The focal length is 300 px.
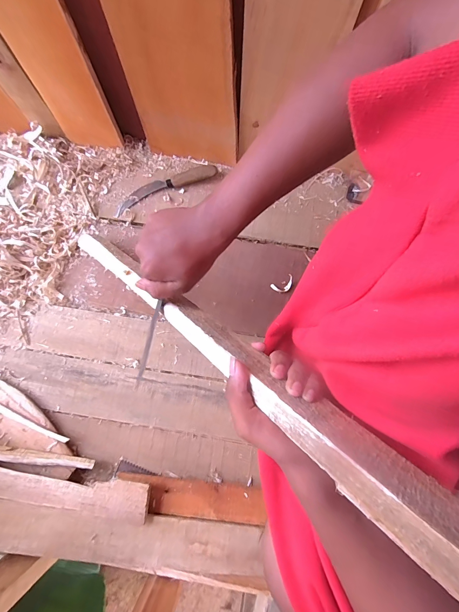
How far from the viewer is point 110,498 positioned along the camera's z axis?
423 mm

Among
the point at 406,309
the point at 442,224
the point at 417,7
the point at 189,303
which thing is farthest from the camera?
the point at 189,303

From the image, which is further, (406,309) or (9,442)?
(9,442)

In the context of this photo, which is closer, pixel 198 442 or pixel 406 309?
pixel 406 309

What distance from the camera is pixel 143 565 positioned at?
413 mm

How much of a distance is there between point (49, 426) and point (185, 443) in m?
0.221

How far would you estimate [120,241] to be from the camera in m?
0.574

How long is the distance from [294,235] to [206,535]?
506 millimetres

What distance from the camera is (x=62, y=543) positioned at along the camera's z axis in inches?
16.30

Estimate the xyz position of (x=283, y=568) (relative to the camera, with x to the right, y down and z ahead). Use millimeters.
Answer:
(58, 281, 324)

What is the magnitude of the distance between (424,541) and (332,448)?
0.244 feet

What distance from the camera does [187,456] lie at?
1.632 ft

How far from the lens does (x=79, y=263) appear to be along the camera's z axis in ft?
1.858

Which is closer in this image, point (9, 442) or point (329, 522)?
point (329, 522)

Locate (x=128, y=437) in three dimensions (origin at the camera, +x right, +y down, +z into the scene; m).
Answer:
(-0.168, 0.218, 0.500)

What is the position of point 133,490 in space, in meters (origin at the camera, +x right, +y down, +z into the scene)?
(-0.135, 0.260, 0.425)

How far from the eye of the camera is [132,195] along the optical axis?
0.582 meters

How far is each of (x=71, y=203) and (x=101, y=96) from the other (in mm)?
195

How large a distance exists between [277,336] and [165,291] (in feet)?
0.482

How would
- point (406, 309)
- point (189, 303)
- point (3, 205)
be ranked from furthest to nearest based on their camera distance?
point (3, 205) > point (189, 303) > point (406, 309)

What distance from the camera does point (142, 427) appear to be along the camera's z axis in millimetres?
504

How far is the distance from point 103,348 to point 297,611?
0.435 meters

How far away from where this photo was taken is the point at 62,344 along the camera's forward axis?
0.533 m
